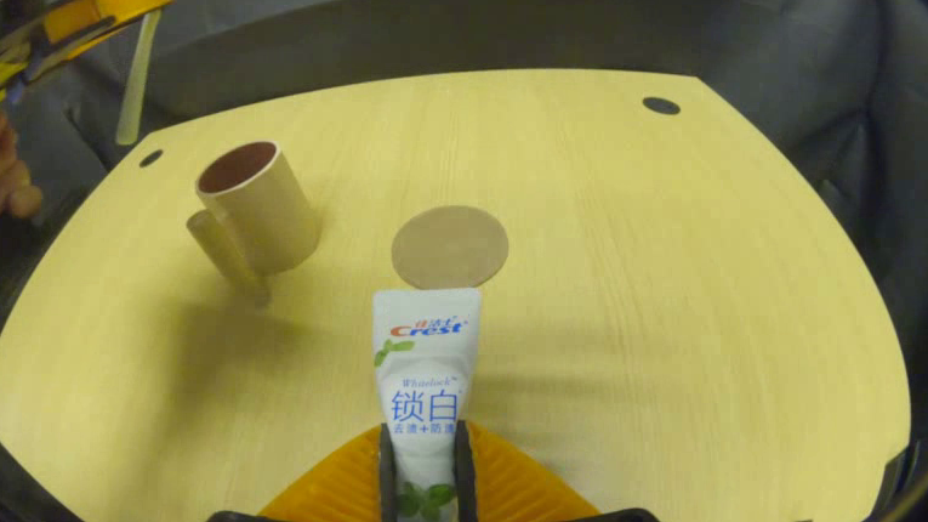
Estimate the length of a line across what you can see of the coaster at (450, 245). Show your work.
Real size ≈ 9.8 cm
Edges: (391, 247), (508, 247)
Size in pixels = 508 − 391 = 117 px
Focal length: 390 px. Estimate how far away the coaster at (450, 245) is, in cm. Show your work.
Distance = focal length × real size / size in pixels = 390 × 9.8 / 117 = 32.7 cm
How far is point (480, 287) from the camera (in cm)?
28.9
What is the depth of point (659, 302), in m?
0.253
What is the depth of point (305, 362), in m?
0.267
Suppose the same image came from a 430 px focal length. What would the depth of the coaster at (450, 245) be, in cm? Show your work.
Distance = focal length × real size / size in pixels = 430 × 9.8 / 117 = 36.0 cm
